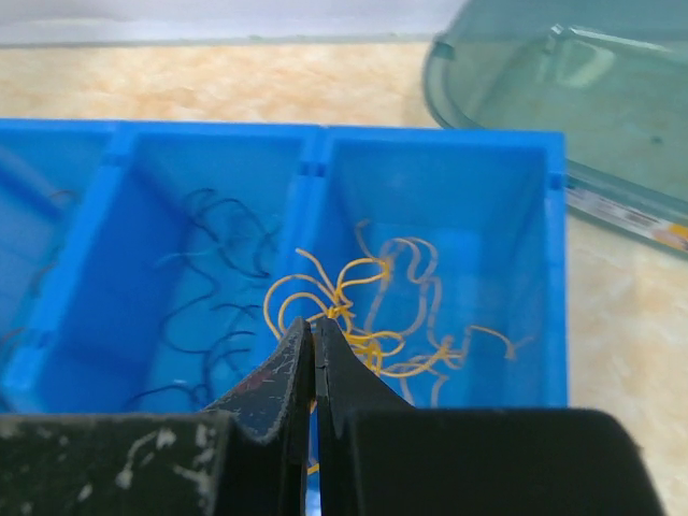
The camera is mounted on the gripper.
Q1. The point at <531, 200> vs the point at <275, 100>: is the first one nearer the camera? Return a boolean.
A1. true

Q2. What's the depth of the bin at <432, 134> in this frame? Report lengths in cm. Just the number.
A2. 29.9

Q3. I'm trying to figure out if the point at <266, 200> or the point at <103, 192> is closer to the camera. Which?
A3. point at <103, 192>

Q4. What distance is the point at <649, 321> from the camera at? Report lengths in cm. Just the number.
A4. 33.8

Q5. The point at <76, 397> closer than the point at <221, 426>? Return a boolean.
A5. false

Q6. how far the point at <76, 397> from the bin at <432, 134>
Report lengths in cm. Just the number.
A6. 29.0

